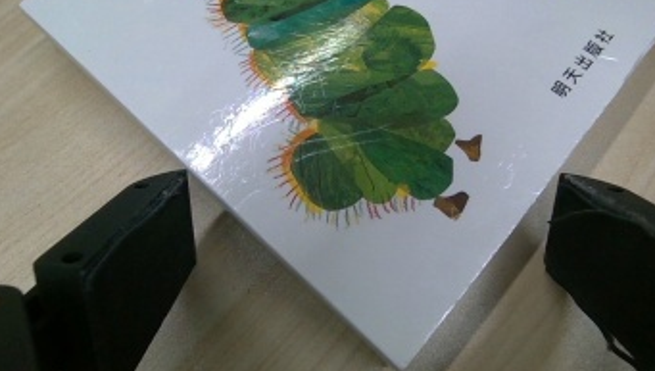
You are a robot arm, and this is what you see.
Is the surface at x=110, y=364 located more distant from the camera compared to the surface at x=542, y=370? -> nope
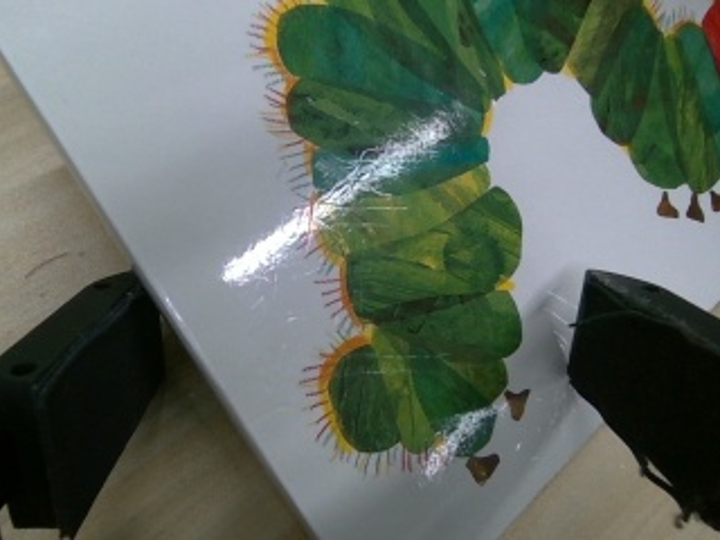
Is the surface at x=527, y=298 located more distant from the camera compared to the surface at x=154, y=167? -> yep
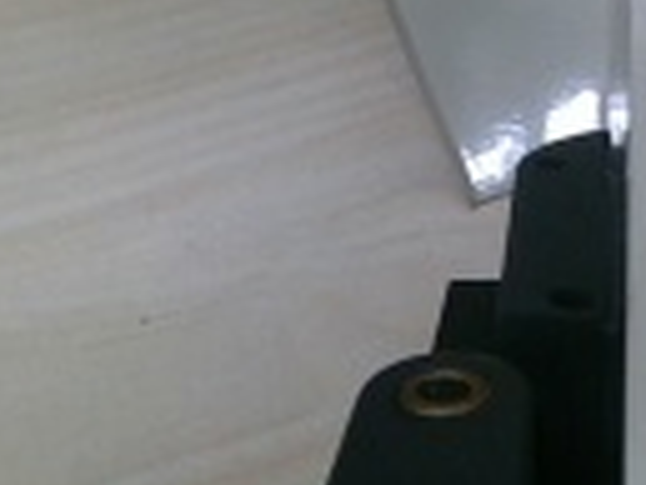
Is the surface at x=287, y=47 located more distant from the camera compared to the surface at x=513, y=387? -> yep
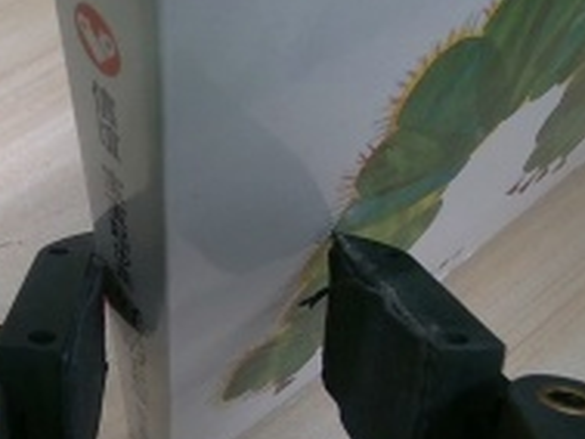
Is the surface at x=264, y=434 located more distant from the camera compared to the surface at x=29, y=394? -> yep
